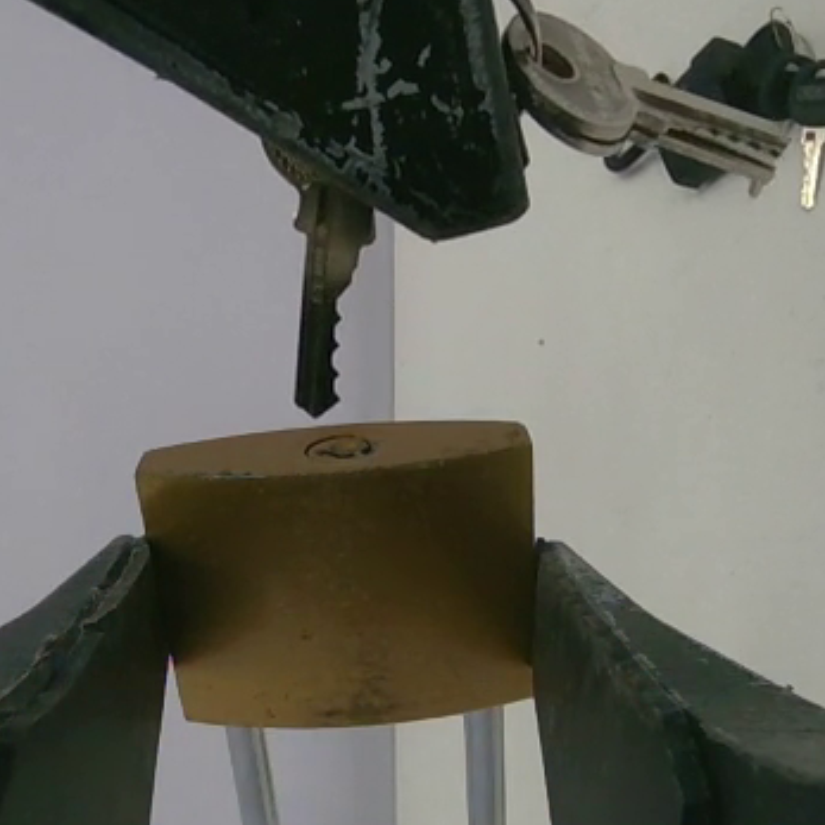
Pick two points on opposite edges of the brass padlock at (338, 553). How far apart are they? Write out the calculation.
Actual span ≈ 4.3 cm
Endpoints: (333, 429), (347, 723)
Apparent span = sqrt((347 - 333)^2 + (723 - 429)^2) = 294 px
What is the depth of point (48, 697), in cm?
8.6
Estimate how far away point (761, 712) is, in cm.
8.0
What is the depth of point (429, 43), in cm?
9.7
